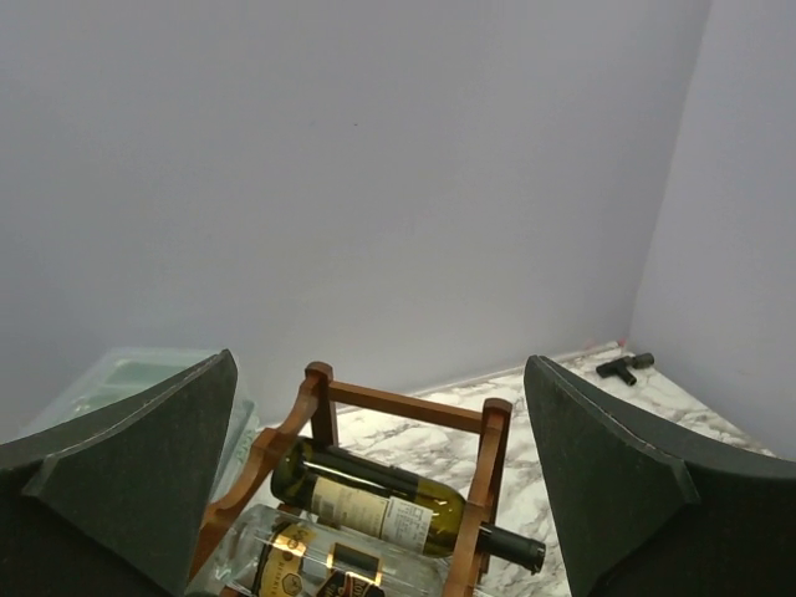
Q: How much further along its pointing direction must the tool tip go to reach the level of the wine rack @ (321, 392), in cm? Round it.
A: 20 cm ahead.
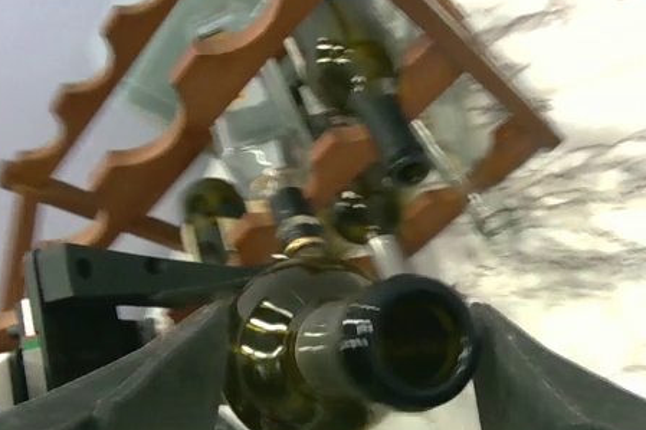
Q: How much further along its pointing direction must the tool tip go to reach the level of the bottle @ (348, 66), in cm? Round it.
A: 26 cm ahead.
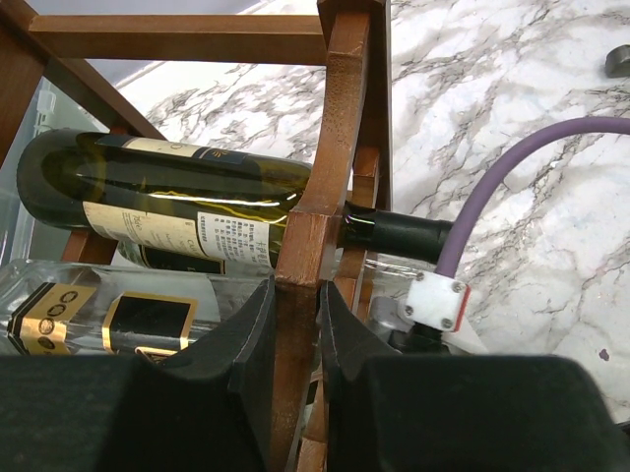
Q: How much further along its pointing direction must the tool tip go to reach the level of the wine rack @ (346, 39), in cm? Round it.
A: 8 cm ahead.
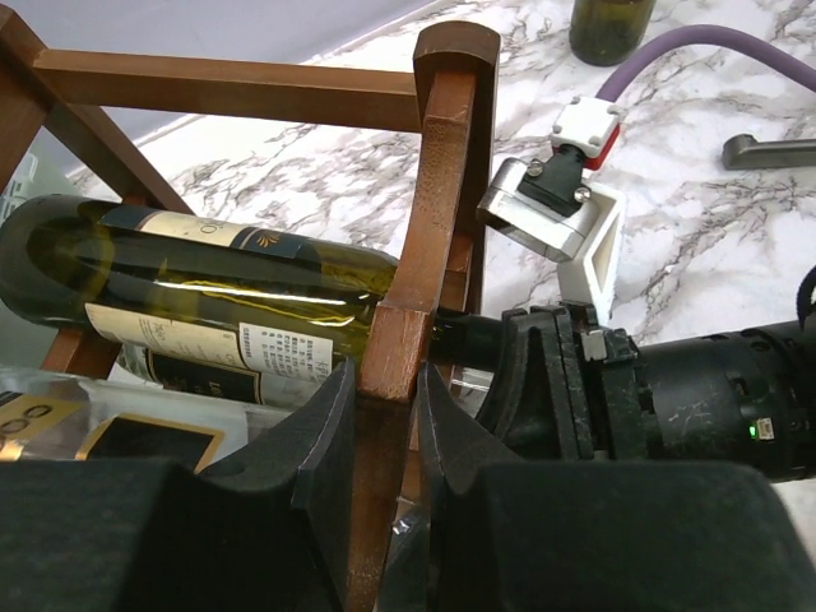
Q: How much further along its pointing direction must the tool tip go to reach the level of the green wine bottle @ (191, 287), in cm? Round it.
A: 8 cm ahead.
